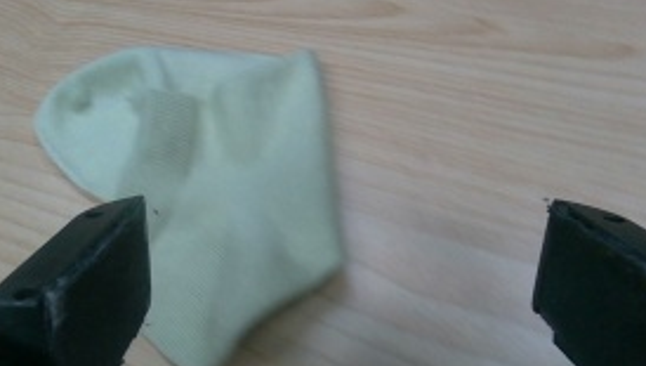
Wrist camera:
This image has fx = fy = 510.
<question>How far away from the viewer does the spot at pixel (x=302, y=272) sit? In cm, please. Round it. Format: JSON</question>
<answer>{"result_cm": 15}</answer>
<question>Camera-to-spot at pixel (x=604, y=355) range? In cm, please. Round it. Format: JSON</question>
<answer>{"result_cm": 8}</answer>
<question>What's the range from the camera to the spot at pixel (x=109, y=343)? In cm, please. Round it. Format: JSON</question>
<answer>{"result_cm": 8}</answer>
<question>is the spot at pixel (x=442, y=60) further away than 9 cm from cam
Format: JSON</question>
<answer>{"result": true}</answer>
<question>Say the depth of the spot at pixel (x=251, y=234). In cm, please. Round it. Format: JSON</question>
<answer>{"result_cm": 16}</answer>
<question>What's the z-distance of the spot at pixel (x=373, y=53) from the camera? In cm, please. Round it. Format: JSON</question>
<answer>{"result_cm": 20}</answer>
